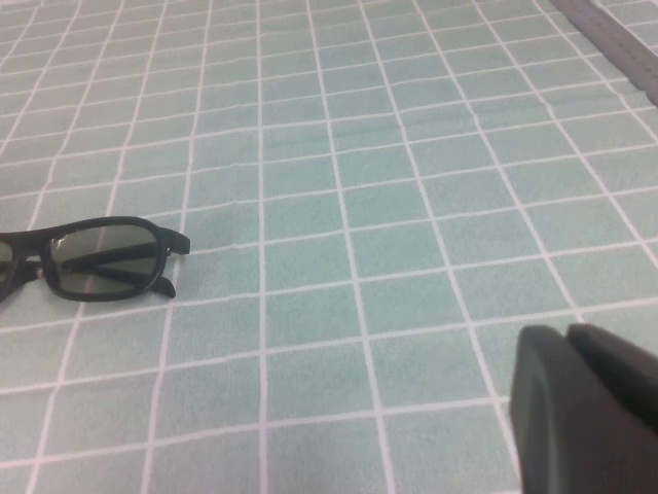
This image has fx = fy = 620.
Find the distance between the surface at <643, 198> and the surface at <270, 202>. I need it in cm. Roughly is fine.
22 centimeters
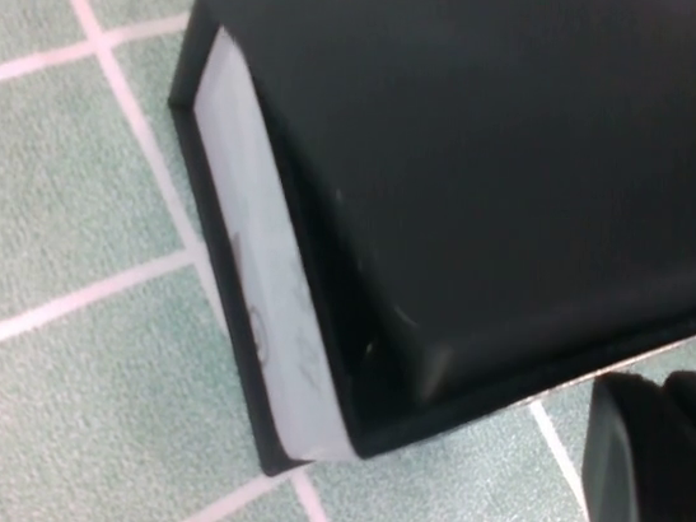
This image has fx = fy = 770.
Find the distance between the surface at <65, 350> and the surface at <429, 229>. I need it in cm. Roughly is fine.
6 centimeters
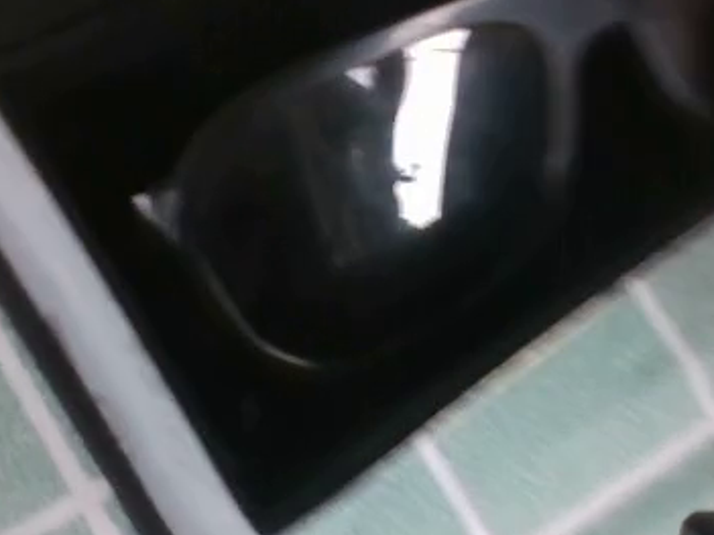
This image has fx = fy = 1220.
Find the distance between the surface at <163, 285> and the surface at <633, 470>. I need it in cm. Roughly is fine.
9 centimeters
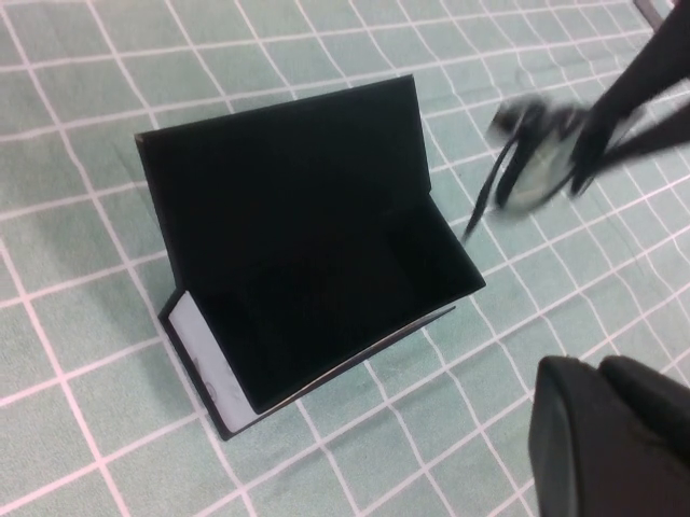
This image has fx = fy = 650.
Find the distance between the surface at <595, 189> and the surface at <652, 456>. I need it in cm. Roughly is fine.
49 centimeters
